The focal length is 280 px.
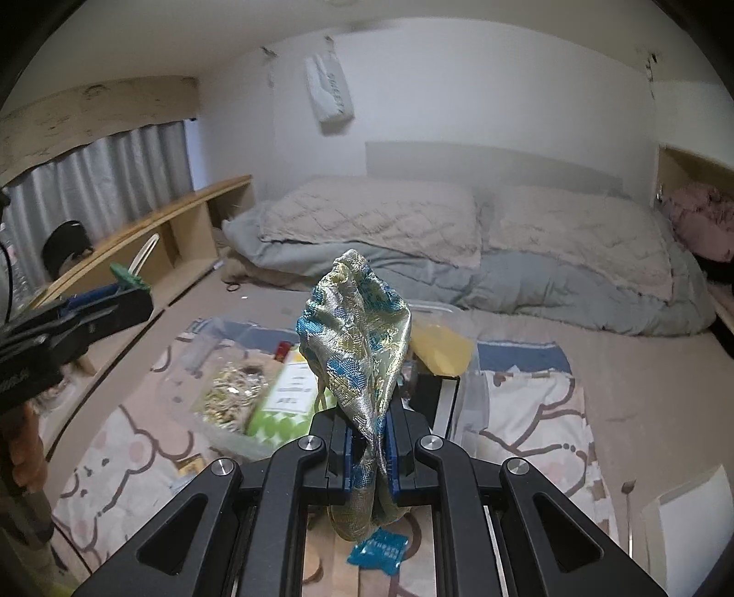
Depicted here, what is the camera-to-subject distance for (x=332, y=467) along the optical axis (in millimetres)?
72

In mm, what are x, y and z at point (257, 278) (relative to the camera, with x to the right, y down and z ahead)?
(-377, -125, 896)

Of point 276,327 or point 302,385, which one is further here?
point 276,327

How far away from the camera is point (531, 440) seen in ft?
1.27

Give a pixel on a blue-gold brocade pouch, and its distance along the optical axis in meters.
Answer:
[358,340], 0.097 meters

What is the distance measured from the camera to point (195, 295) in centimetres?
85.3

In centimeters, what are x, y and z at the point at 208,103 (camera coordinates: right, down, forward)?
(-78.9, -104.1, 92.6)

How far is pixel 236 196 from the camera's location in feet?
3.95

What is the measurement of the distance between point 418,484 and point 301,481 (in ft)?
0.10

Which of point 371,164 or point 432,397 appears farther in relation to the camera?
point 371,164

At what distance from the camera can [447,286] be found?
71.7 cm

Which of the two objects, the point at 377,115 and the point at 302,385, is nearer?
the point at 302,385

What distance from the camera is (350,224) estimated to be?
78.9cm

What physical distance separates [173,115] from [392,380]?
58.91 inches

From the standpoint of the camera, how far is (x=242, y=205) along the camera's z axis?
1.23m

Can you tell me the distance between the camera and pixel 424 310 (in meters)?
0.39

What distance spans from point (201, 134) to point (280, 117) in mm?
472

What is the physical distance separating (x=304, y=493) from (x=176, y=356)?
703 mm
